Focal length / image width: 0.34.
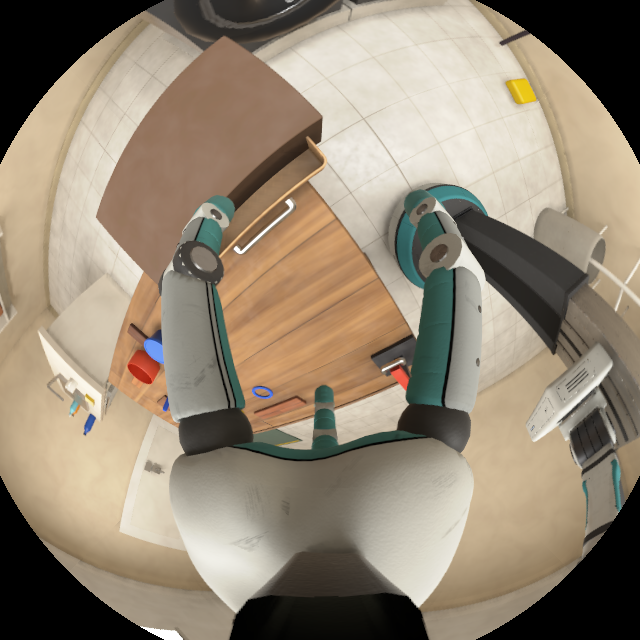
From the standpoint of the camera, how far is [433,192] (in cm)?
75.7

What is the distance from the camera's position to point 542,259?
36.7 centimetres

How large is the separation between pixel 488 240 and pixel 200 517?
0.918 m

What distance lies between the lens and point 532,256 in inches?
15.72

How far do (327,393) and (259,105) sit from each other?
0.275 m

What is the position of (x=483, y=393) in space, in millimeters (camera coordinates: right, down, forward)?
(2227, 1001, 2207)

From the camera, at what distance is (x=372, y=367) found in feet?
1.843

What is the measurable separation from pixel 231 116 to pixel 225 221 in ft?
0.507

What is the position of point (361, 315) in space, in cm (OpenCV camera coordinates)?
(8.9, -1.0, 45.3)

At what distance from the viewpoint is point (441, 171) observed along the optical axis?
84.2 centimetres

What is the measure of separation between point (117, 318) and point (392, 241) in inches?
78.19

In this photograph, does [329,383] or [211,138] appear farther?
[329,383]

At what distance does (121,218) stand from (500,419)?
10.912 feet

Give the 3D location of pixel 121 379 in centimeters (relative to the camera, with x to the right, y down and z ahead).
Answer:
(-93.5, 28.0, 67.5)

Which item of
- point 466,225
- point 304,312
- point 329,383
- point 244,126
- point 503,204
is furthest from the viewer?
point 503,204

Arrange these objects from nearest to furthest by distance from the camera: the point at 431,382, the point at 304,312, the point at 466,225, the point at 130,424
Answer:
1. the point at 431,382
2. the point at 304,312
3. the point at 466,225
4. the point at 130,424

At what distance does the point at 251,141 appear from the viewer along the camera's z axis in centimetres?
14.1

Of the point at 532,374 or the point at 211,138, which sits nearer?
the point at 211,138

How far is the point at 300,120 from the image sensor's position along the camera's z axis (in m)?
0.131

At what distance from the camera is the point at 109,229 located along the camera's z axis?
0.171 meters

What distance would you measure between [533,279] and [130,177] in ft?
2.986

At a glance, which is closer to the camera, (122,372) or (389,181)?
(122,372)

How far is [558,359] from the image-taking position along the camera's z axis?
1557 mm
